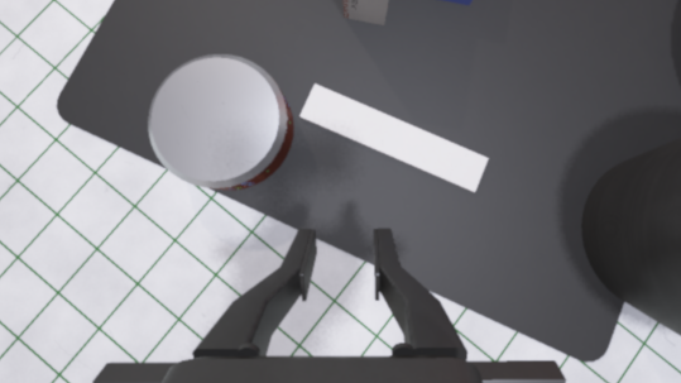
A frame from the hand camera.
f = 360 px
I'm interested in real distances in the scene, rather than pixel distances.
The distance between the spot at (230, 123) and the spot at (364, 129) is 9 centimeters.
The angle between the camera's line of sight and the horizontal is 87 deg.
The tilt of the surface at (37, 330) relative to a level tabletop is 0 deg.
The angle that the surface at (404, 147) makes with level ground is 0 deg.
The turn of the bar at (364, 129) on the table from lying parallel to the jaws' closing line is 24 deg.
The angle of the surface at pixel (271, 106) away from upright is 88 deg.
